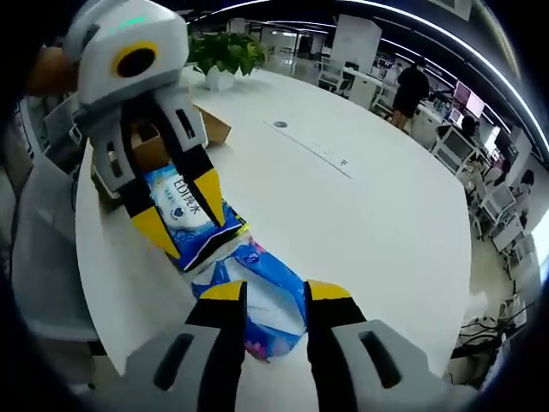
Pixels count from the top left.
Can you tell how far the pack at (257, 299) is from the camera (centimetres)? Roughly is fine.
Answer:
15 cm
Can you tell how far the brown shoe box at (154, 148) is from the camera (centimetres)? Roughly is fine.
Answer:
26 cm
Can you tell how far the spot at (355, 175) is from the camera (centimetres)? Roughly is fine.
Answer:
38 cm
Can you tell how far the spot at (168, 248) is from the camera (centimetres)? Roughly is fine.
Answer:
11 cm
